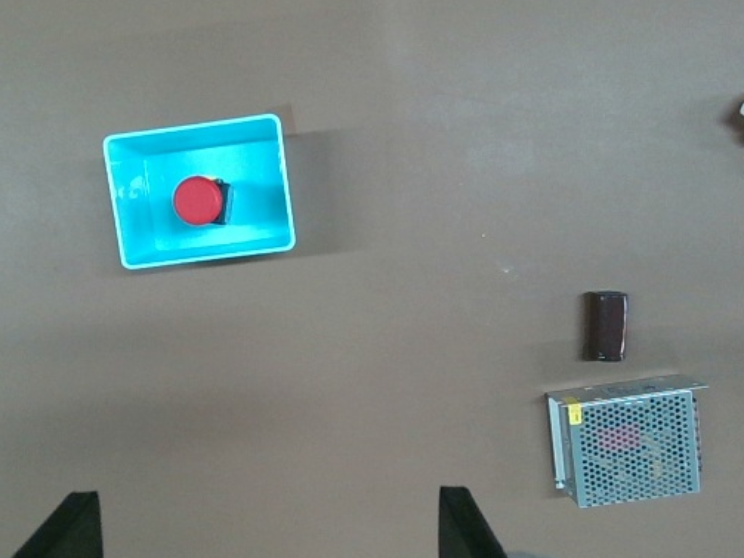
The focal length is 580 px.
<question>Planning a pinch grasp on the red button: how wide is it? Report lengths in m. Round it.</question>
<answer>0.04</answer>
